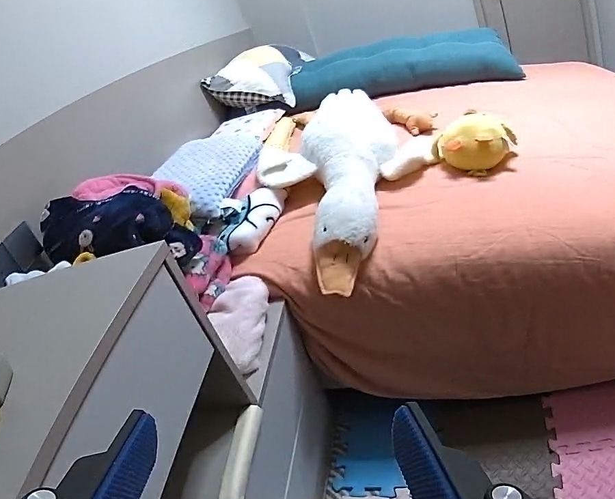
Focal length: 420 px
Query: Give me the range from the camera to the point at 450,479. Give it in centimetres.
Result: Approximately 8 cm
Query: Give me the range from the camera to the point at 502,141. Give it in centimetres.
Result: Approximately 97 cm
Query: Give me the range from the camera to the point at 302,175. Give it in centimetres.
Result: Approximately 108 cm
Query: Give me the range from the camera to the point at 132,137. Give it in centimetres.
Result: Approximately 124 cm
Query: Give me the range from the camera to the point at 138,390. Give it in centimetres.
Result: Approximately 39 cm
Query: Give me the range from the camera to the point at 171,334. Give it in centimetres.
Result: Approximately 47 cm
